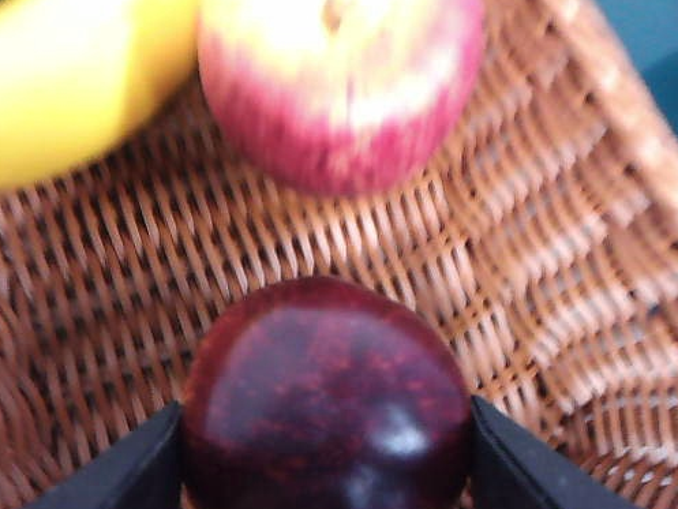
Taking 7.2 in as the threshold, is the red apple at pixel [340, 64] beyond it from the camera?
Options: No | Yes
No

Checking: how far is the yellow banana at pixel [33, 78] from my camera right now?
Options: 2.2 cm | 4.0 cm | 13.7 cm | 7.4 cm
13.7 cm

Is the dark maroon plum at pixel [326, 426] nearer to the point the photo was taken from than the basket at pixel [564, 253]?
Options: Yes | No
Yes

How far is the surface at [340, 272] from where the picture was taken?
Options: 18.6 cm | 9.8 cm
18.6 cm

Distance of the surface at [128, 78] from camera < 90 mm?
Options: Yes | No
No

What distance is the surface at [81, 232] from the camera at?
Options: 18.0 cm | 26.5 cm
18.0 cm

